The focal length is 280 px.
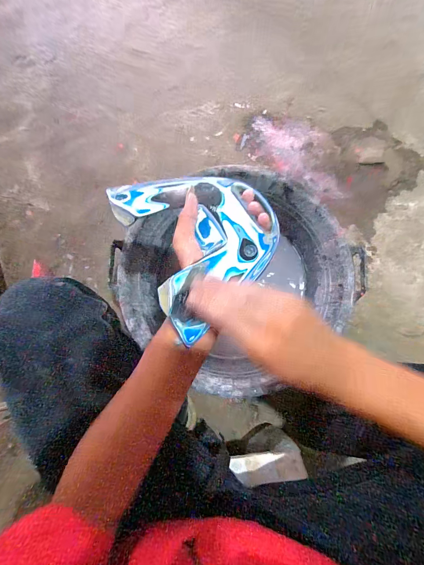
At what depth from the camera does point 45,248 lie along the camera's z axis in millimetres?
751

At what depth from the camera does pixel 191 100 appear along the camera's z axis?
884 millimetres

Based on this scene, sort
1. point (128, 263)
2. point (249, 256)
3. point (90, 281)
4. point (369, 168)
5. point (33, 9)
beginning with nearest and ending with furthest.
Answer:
1. point (249, 256)
2. point (128, 263)
3. point (90, 281)
4. point (369, 168)
5. point (33, 9)

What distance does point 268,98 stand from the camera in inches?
34.72

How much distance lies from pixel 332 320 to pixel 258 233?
31.0cm

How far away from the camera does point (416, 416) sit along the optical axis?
0.25 metres

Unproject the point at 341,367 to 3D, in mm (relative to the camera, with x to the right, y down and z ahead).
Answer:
(120, 79, 258)

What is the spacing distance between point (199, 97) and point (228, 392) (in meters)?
0.88

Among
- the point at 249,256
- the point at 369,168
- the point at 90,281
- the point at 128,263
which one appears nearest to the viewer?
the point at 249,256

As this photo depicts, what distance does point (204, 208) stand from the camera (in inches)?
13.19

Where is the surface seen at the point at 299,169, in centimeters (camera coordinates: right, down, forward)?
(26.5, -34.4, 84.2)

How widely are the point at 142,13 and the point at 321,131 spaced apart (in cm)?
74.4

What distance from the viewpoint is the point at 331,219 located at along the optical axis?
57.1cm

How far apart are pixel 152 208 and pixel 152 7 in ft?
3.54

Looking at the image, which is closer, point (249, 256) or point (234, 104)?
point (249, 256)

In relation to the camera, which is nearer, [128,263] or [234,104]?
[128,263]

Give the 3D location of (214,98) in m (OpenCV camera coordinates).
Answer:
(0.008, -0.589, 0.886)

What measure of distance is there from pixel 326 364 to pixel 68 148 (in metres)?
0.88

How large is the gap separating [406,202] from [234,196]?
71.1cm

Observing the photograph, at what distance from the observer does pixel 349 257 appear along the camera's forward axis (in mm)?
558

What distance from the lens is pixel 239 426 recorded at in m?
0.63

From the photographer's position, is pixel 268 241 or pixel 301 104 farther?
pixel 301 104

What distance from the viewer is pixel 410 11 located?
0.87 meters
